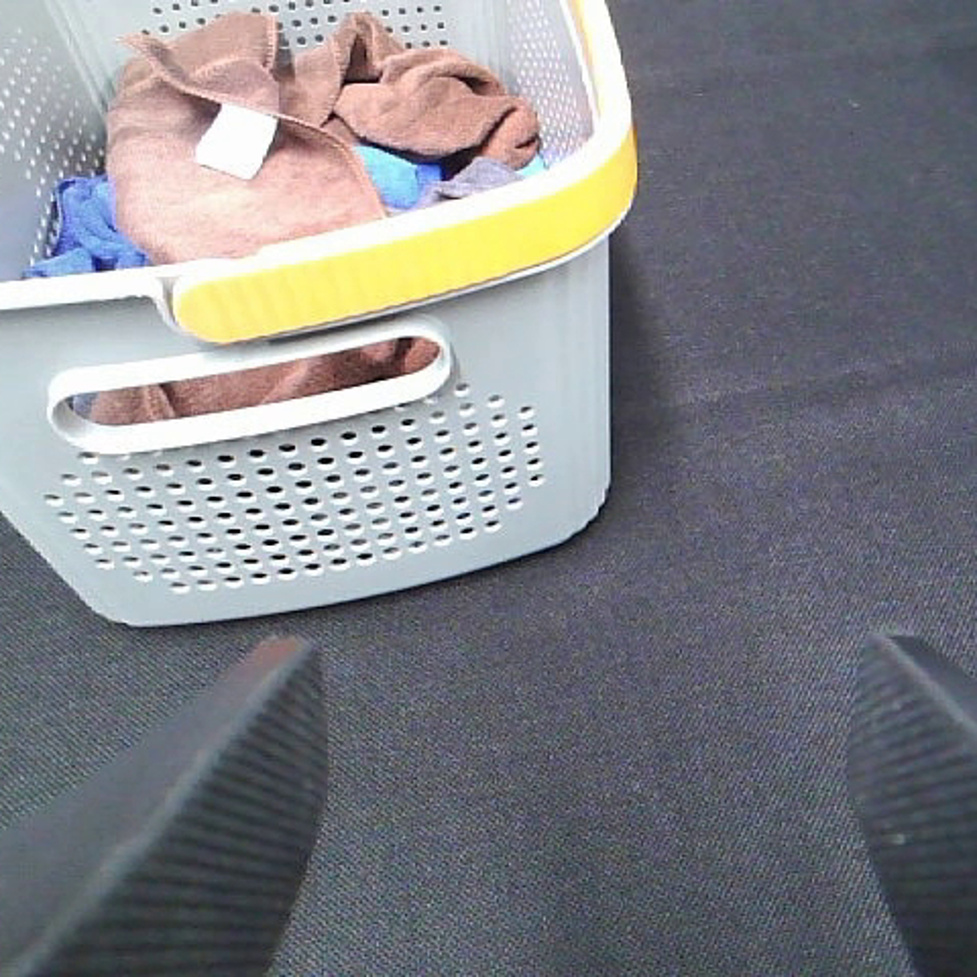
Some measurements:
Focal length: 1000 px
Report fingertip-to-reddish-brown towel near 273,123 range. Measure in centimetres.
roughly 41.6 cm
Is the grey perforated basket near 342,501 sitting left or right of the fingertips?
left
How far forward must the end effector still travel before its fingertips draw level with the grey perforated basket near 342,501, in centimetres?
roughly 23.9 cm
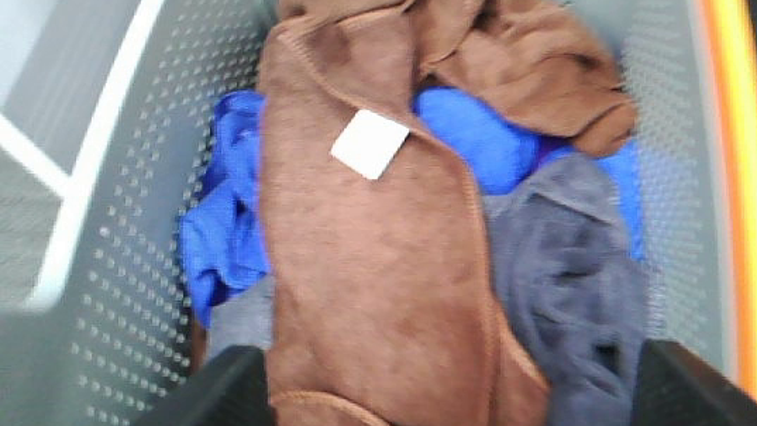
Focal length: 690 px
Report fingertip-to-basket near 128,257 range. Measure in centimetres.
roughly 25.2 cm
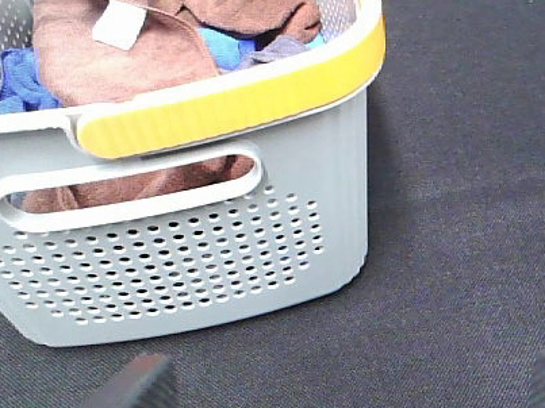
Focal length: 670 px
Report fingertip-to-grey perforated basket near 192,257 range. Measure in centimetres.
roughly 26.1 cm
